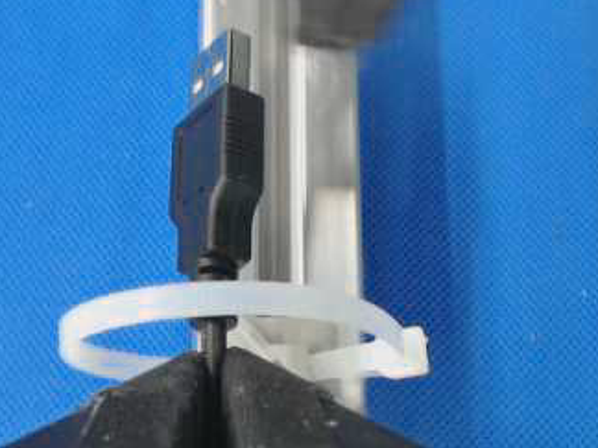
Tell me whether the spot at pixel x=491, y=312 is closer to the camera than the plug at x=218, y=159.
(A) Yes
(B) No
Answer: (B) No
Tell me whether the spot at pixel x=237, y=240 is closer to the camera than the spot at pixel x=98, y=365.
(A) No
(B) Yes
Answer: (B) Yes
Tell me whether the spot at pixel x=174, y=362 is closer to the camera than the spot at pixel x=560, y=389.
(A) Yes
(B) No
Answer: (A) Yes
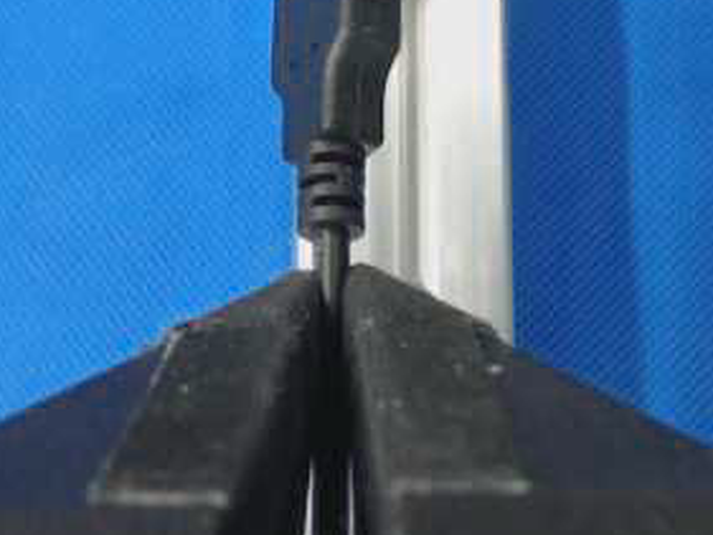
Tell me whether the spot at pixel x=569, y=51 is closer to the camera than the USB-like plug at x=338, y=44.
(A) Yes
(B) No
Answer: (B) No
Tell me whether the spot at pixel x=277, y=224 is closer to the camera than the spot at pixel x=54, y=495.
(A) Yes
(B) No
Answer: (B) No
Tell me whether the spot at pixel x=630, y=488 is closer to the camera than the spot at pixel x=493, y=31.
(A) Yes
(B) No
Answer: (A) Yes
